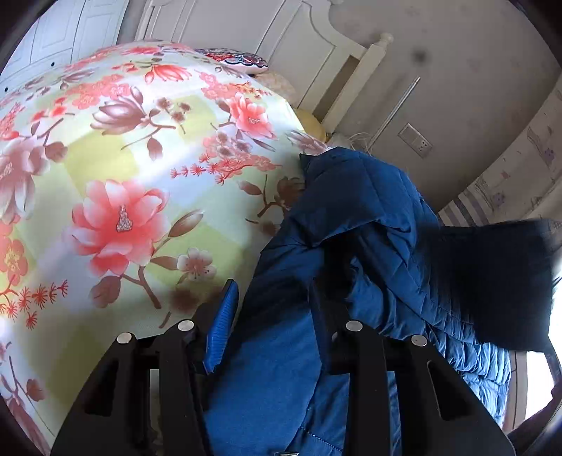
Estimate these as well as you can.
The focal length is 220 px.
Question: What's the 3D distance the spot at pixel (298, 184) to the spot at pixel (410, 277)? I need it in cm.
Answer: The direct distance between the spot at pixel (298, 184) and the spot at pixel (410, 277) works out to 14.9 centimeters.

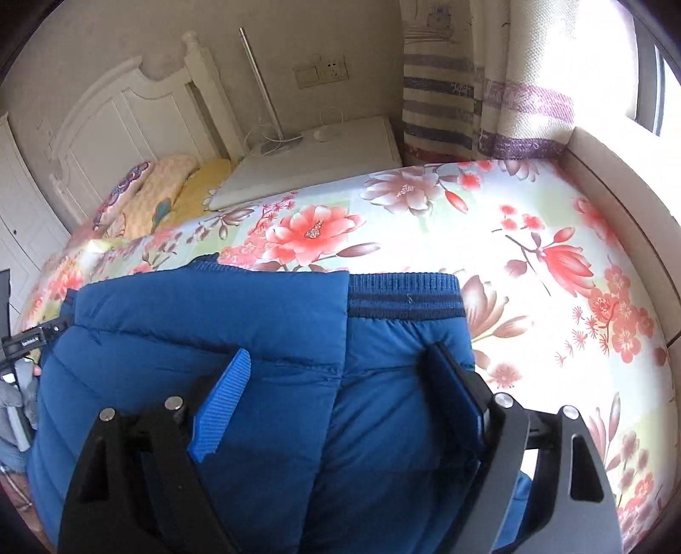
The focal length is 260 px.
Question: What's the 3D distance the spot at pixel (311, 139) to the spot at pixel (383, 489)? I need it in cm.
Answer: The direct distance between the spot at pixel (311, 139) and the spot at pixel (383, 489) works out to 84.5 centimeters.

